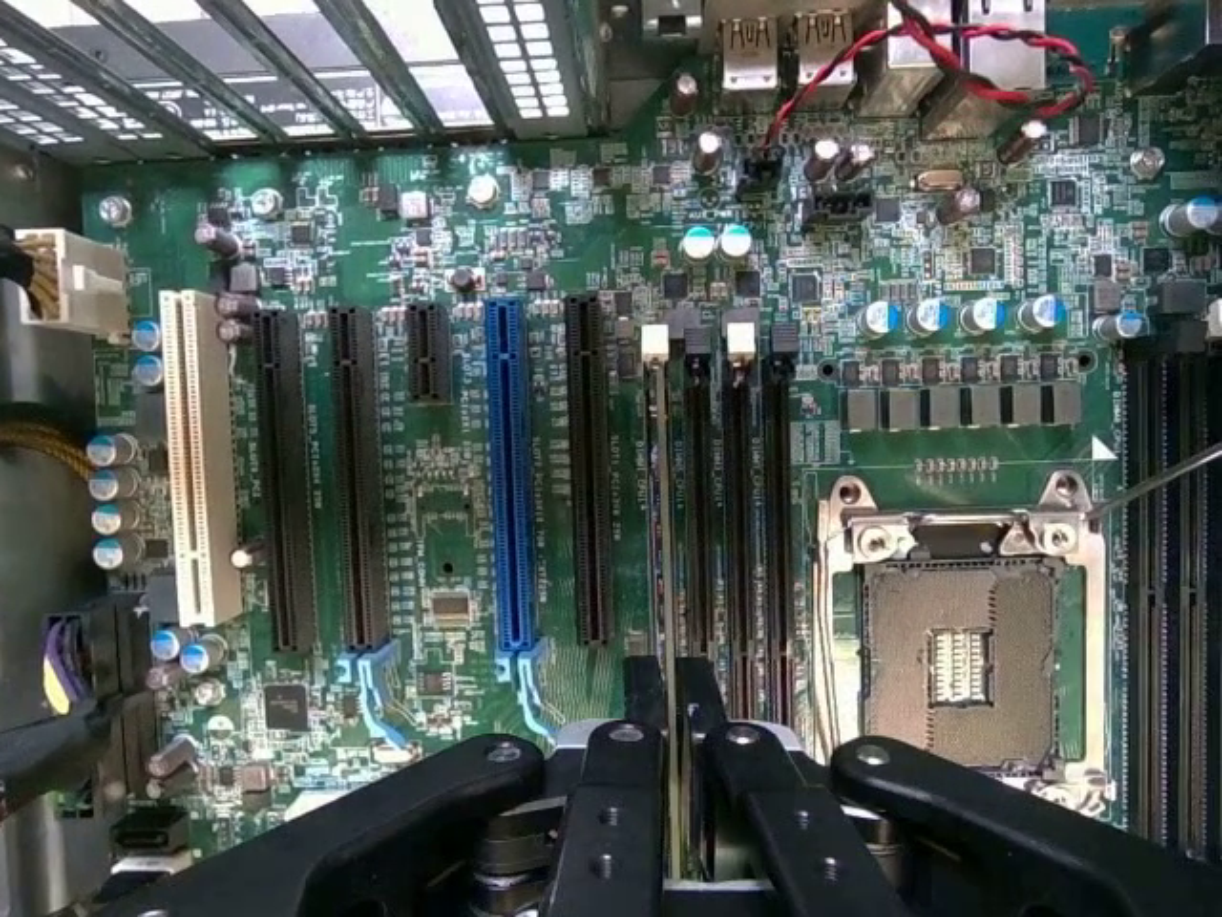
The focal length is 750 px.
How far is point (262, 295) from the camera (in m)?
0.202
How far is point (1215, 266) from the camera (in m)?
0.192
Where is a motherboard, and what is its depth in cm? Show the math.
Position in the image: (493, 421)
Edges: (113, 451), (1125, 417)
Apparent span = √((1125 - 113)² + (451 - 417)²) = 1013 px
Actual span ≈ 26.7 cm
Distance from the camera = focal length × actual span / apparent span = 750 × 26.7 / 1013 = 19.8 cm
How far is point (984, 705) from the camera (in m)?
0.197
